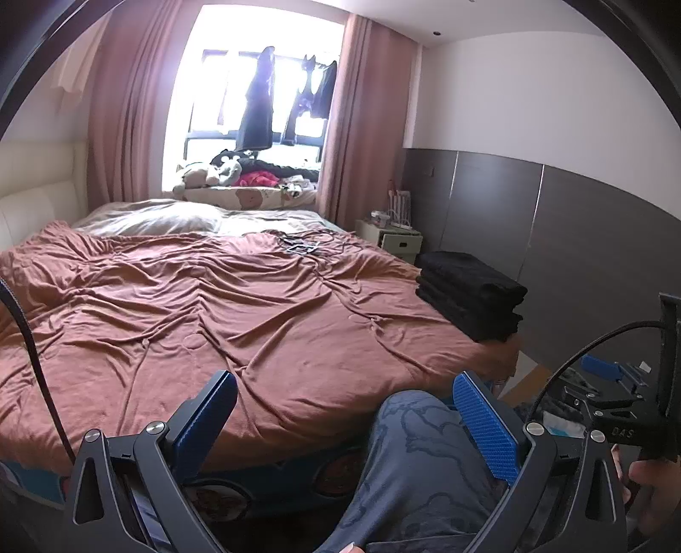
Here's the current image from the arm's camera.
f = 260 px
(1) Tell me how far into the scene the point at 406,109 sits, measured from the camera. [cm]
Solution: I'd say 184.5 cm.
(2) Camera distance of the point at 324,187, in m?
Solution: Its depth is about 1.850 m.
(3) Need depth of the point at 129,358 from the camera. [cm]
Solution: 36.1 cm, roughly.
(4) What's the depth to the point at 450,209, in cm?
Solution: Estimated at 173.5 cm.
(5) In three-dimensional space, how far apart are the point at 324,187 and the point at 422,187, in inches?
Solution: approx 31.2 in
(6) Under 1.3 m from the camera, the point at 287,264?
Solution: yes
